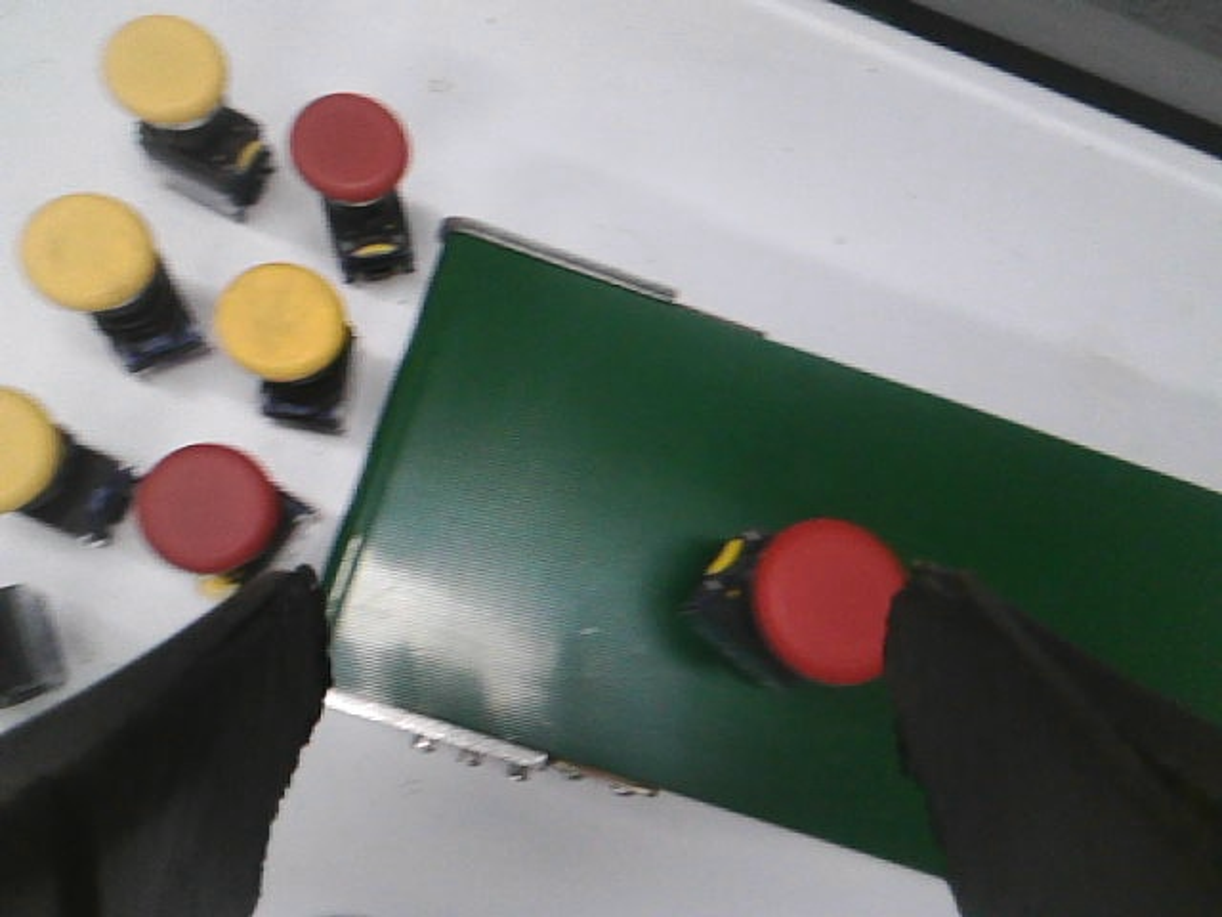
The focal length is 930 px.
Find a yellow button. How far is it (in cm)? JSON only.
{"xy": [163, 65], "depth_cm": 29.6}
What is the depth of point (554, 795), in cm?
33.2
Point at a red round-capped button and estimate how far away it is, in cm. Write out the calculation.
Position in the image: (829, 581)
Edges: (805, 675), (843, 522)
Size in the image = √((843 - 805)² + (675 - 522)²) = 158 px
Physical size ≈ 3.8 cm
Depth = focal length · physical size / size in the image = 930 · 3.8 / 158 = 22.4 cm
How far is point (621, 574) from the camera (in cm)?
28.6
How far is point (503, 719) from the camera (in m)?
0.269
